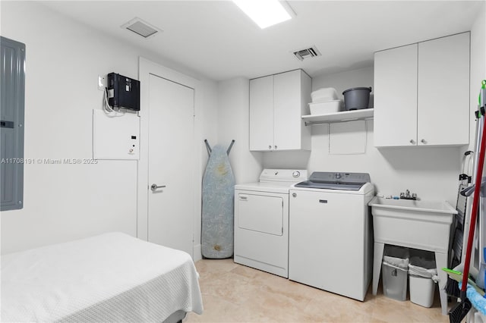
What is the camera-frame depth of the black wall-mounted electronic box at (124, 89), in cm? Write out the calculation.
Edges: (113, 72), (113, 109)
Actual size across the view ≈ 34.3 cm
Size in pixels = 109 - 72 = 37 px
Focal length ≈ 250 px
Depth = focal length · actual size / size in pixels = 250 · 34.3 / 37 = 231.8 cm
